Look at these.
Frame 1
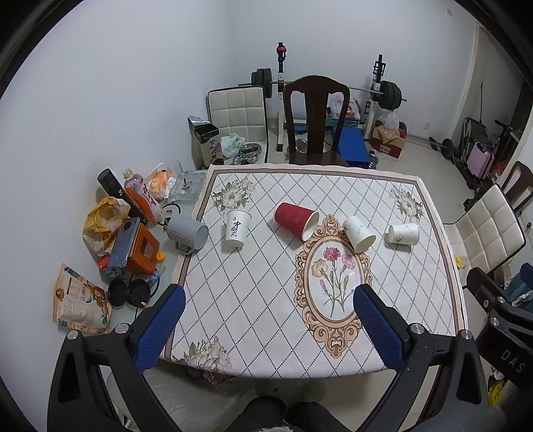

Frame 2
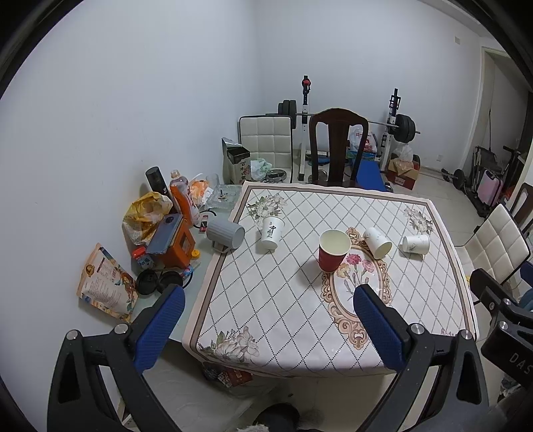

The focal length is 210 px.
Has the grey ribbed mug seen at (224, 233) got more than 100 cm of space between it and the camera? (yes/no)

No

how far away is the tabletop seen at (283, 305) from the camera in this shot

51.9 cm

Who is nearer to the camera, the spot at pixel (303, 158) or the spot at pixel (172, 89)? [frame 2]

The spot at pixel (172, 89)

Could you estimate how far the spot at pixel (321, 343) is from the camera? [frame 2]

43.3 cm

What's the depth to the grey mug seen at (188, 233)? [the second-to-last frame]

53.3 cm

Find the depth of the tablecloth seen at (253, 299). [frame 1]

49.6 cm

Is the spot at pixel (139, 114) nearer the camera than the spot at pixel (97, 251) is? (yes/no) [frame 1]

No

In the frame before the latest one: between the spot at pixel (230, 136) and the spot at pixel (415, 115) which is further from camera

The spot at pixel (415, 115)

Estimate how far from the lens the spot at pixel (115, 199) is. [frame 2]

49.9 cm

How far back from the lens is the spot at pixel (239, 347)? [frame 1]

42.5 cm

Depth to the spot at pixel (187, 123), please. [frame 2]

81.4 cm

